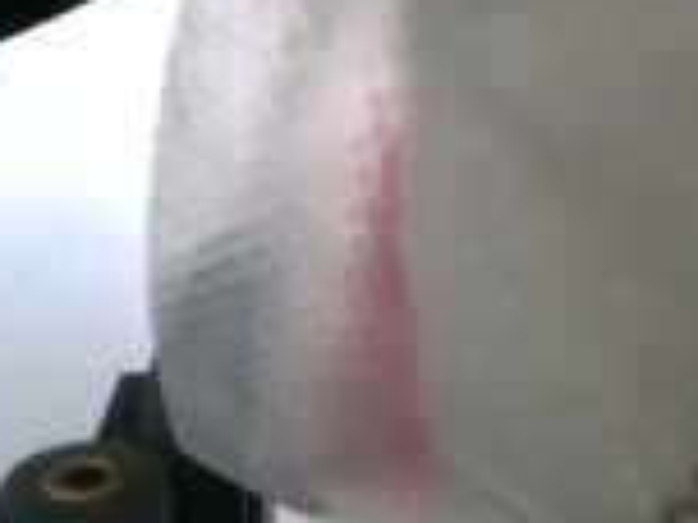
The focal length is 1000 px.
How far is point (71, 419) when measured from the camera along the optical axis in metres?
0.266

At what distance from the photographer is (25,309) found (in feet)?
0.965

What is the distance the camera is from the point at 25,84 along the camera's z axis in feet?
1.185

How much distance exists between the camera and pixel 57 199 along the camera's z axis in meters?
0.321

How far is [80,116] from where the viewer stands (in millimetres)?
345

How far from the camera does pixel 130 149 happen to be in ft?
1.084

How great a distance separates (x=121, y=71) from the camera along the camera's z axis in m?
0.358

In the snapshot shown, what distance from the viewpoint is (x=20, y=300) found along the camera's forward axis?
0.974ft
